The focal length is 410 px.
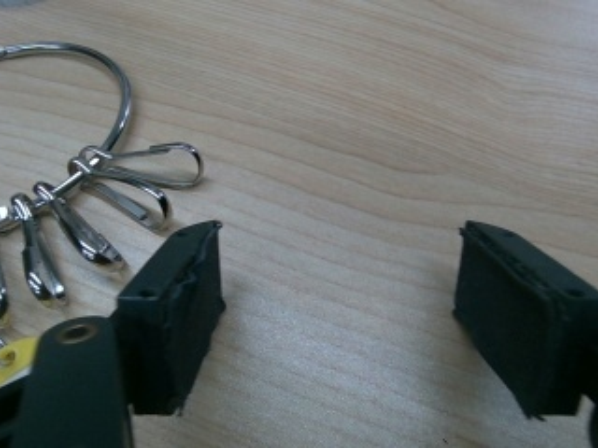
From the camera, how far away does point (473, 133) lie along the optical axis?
0.440 ft

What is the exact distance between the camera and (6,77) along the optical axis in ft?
0.502

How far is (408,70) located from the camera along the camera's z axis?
0.493 feet

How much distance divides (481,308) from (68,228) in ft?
0.363

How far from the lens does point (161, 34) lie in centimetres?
16.4

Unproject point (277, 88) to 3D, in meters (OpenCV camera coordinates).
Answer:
(-0.008, -0.049, 0.147)

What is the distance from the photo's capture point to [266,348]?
0.331ft

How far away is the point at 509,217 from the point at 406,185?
3.1 centimetres

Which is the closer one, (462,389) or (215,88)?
(462,389)

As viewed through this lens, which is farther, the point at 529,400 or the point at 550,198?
the point at 550,198

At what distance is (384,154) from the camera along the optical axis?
130mm

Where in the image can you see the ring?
(124, 92)

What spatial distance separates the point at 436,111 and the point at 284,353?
96 millimetres

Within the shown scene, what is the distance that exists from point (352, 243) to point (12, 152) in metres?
0.116

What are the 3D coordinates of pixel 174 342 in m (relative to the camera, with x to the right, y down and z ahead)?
(-0.020, 0.019, 0.066)

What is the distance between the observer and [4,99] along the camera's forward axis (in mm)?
147

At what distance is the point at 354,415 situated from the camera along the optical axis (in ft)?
0.304
